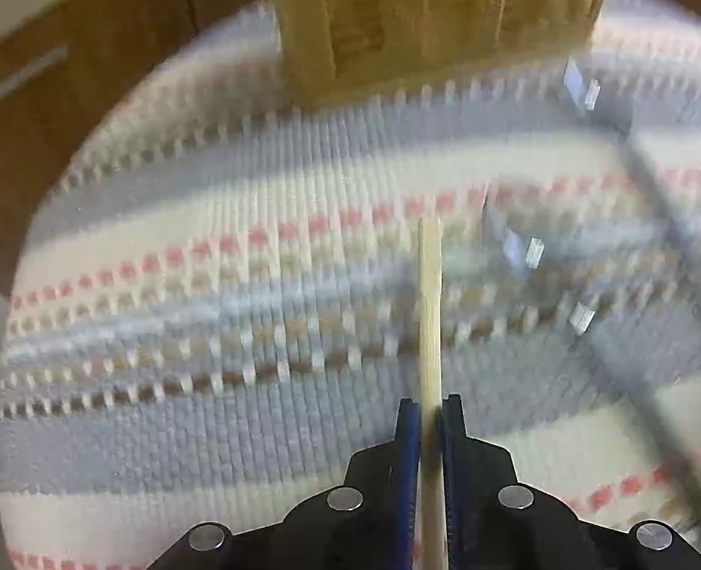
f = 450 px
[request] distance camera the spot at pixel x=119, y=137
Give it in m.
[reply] approximately 0.23 metres
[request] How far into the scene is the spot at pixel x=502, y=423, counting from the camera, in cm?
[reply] approximately 14 centimetres
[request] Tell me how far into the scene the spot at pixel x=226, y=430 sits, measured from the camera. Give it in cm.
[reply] approximately 15 centimetres
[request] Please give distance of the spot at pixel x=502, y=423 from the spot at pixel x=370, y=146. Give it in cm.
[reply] approximately 13 centimetres
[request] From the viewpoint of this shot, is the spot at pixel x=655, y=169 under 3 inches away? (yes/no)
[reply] no
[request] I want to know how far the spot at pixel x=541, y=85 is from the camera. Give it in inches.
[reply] approximately 8 inches
